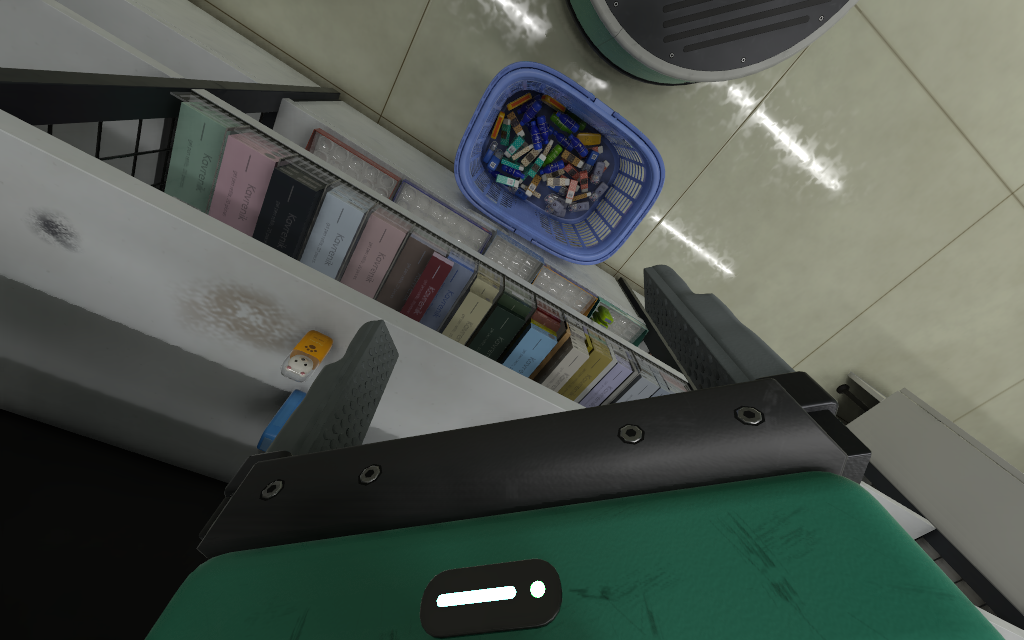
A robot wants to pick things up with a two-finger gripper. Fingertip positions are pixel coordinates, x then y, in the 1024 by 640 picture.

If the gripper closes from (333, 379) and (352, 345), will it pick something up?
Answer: No

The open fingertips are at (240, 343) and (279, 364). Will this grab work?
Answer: No

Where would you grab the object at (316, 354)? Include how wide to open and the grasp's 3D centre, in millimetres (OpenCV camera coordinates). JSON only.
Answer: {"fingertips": [[296, 331], [326, 368]], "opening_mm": 45, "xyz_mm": [-183, 28, 347]}

